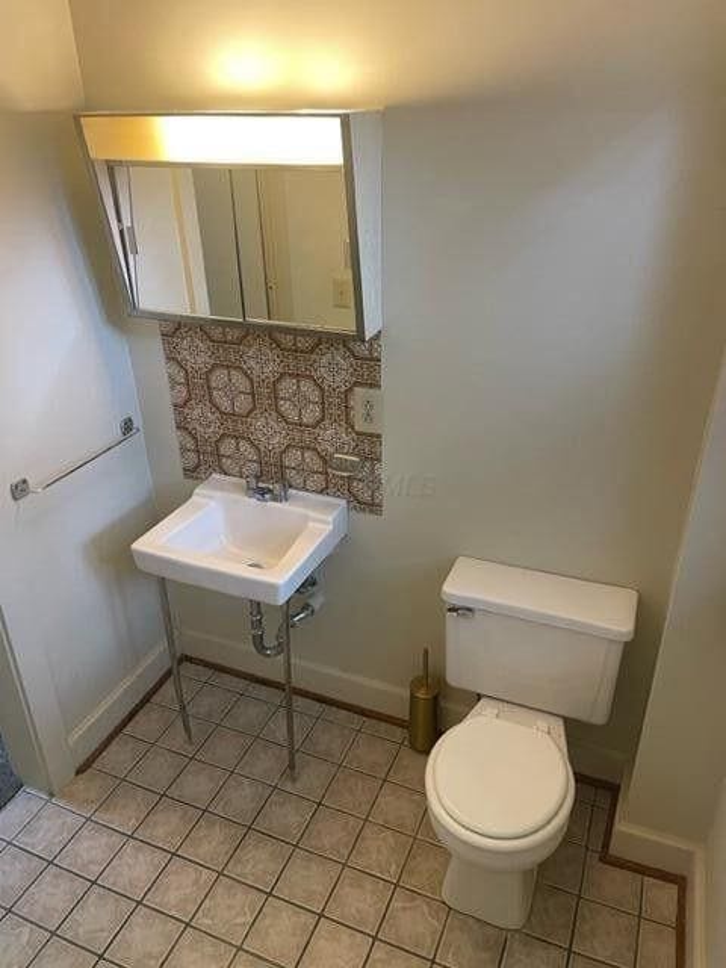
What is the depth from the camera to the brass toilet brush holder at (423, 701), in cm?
233.4
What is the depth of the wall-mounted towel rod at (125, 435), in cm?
210.3
